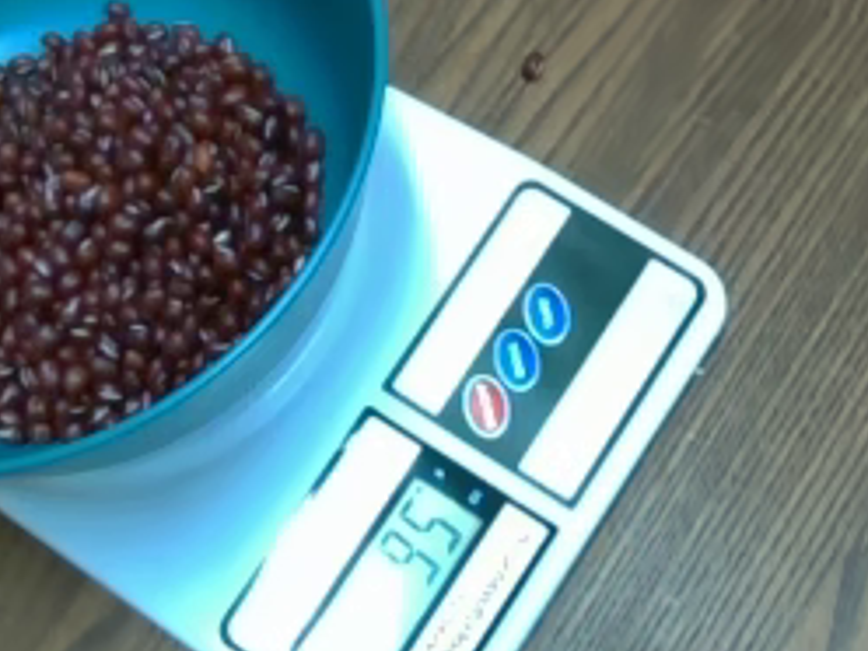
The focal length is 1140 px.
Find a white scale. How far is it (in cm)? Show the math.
Position in the image: (344, 537)
Opposite edges: (191, 650), (535, 165)
Apparent span = √((535 - 191)² + (650 - 165)²) = 595 px
Actual span ≈ 15.1 cm
Depth = focal length × actual span / apparent span = 1140 × 15.1 / 595 = 28.9 cm
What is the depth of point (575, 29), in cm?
32.9
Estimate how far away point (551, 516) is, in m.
0.276
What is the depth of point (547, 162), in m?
0.319
